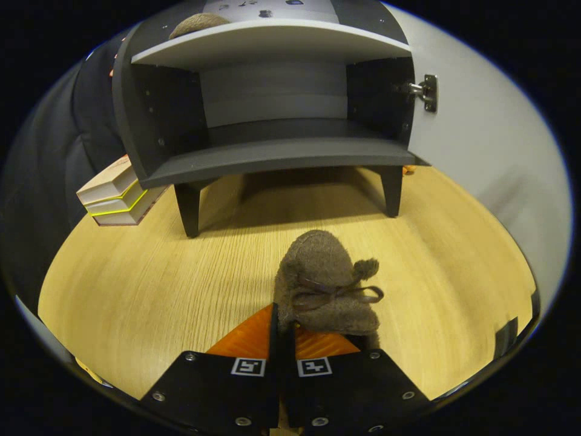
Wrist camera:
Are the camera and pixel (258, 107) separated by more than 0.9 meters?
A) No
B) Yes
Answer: A)
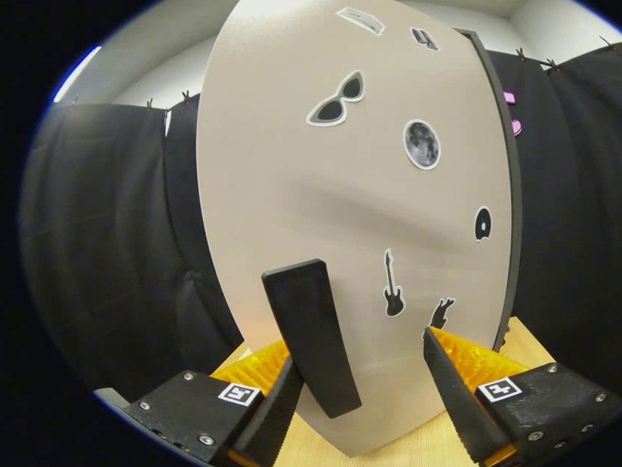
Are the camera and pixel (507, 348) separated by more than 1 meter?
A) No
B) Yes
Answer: A)
